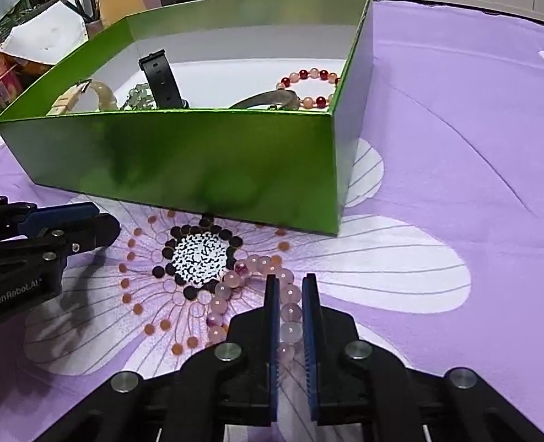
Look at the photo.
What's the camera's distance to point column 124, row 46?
32.7 cm
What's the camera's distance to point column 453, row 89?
24.5 cm
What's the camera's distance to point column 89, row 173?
20.5 cm
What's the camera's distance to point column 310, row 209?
16.3 cm
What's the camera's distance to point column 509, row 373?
11.1 cm
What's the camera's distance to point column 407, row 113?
23.2 cm
